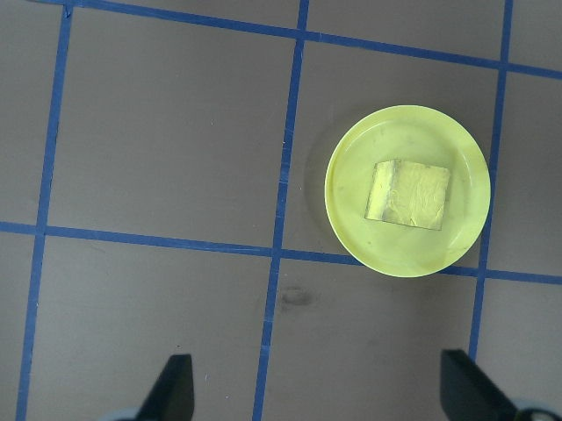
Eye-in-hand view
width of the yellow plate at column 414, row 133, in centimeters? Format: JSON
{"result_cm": 18}
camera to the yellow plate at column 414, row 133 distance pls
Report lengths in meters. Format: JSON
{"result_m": 0.45}
